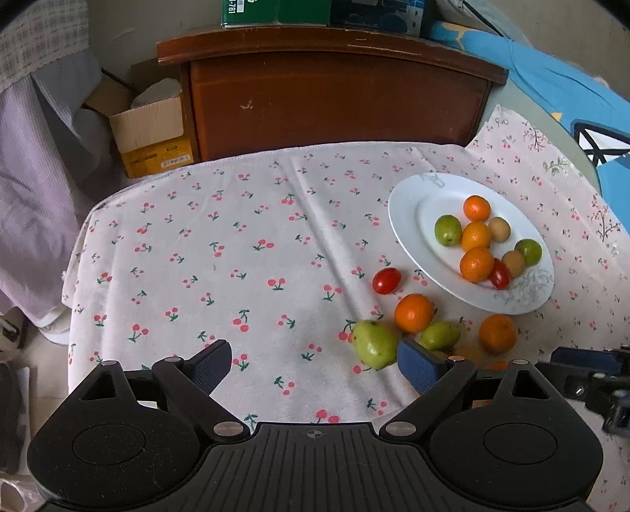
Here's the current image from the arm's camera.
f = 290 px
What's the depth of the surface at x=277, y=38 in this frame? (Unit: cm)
Maybe 23.0 cm.
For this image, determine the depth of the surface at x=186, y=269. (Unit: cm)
It's about 23.3 cm away.
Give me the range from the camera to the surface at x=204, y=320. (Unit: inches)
Its depth is about 8.1 in.
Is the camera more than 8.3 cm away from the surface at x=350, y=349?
yes
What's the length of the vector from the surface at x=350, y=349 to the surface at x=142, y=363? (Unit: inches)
I get 5.9 in.
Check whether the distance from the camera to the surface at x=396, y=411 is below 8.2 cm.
no
